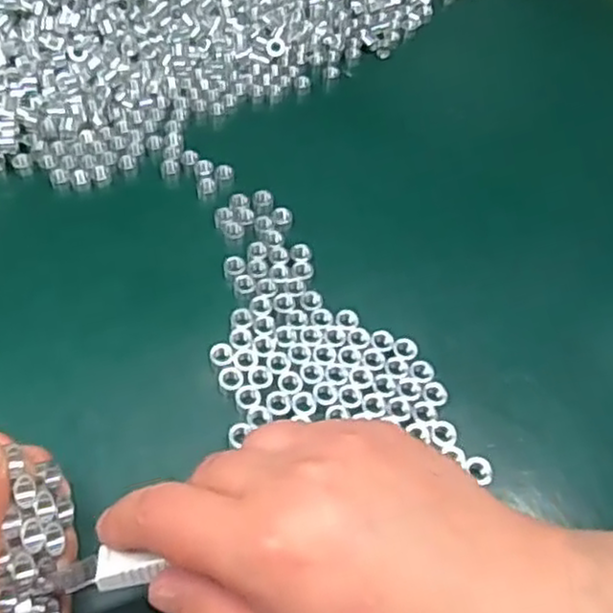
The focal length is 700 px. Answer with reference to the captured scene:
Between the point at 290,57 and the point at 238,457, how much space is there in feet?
1.117

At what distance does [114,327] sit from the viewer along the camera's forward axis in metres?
0.362

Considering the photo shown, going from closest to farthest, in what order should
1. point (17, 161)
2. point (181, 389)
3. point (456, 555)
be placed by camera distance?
point (456, 555) → point (181, 389) → point (17, 161)

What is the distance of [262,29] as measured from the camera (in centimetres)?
48.7

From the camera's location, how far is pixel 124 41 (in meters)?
0.456

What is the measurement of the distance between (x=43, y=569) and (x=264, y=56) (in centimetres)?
35.8

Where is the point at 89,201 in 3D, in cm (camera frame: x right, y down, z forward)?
(-13.2, -6.5, 41.1)

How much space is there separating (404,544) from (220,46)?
38.2 centimetres

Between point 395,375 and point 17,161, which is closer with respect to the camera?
point 395,375

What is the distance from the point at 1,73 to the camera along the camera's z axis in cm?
42.3

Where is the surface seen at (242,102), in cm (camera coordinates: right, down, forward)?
(-4.5, -14.3, 46.7)

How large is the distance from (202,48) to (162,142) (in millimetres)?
90

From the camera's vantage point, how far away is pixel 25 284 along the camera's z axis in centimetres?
37.2

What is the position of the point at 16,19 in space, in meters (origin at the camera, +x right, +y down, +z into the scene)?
(-0.191, -0.190, 0.430)

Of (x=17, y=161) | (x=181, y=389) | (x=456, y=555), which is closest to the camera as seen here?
(x=456, y=555)

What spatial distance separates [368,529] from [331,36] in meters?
0.396

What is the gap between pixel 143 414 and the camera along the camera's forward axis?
33.8 centimetres

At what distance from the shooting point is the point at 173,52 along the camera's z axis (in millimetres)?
465

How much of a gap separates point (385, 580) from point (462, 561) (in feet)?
0.073

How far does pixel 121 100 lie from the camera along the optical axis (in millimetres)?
445

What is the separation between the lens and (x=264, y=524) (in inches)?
7.86

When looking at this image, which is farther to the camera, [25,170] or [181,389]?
[25,170]
